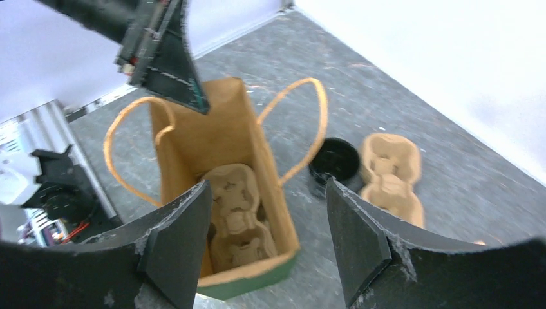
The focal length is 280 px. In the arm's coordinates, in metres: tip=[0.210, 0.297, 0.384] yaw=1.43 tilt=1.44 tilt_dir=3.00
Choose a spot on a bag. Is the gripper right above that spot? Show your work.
Bag: pixel (203, 141)
Spot straight below the gripper: (267, 281)
Gap right in the image ≈ -0.099 m
Gap up in the image ≈ 0.178 m
Image right, in the arm's axes = (cos(yaw), sin(yaw)) = (cos(1.43), sin(1.43)) = (0.140, 0.990)
Image up, in the arm's axes = (-sin(yaw), cos(yaw)) = (-0.990, 0.140)
Move = gap right · image right + gap up · image up = -0.099 · (0.140, 0.990) + 0.178 · (-0.990, 0.140) = (-0.190, -0.073) m
Target = tip + move = (0.210, 0.297) + (-0.190, -0.073) = (0.020, 0.224) m
Distance to move = √((-0.190)² + (-0.073)²) = 0.204 m
Lined up (within 0.02 m)? 0.204 ≥ 0.02, so no
